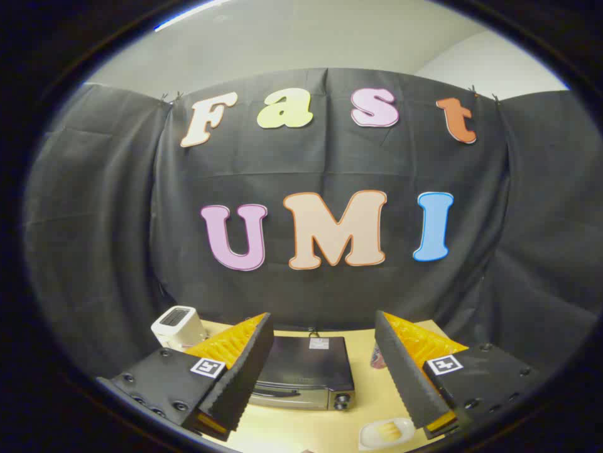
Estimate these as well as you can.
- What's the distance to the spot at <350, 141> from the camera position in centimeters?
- 69.5 centimeters
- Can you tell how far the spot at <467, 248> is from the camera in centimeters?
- 65.5 centimeters
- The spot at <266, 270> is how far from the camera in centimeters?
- 80.4 centimeters
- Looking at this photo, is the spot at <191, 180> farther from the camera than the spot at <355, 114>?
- yes
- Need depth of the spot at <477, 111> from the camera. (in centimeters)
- 57.0 centimeters
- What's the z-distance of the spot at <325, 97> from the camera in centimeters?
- 69.3 centimeters
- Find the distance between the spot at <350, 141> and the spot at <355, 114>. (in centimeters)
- 14.6 centimeters
